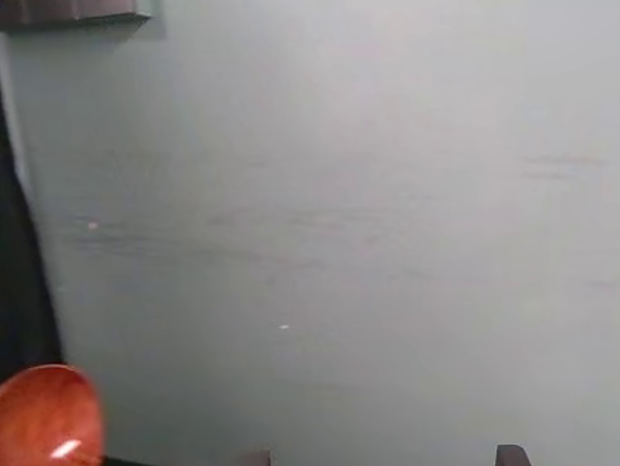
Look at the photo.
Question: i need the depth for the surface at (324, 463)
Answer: 33.6 inches

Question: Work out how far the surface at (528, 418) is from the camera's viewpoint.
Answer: 28.4 inches

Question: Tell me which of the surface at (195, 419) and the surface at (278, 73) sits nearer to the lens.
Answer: the surface at (278, 73)

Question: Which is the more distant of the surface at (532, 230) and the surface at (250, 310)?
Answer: the surface at (250, 310)

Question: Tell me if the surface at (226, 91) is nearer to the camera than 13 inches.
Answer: no

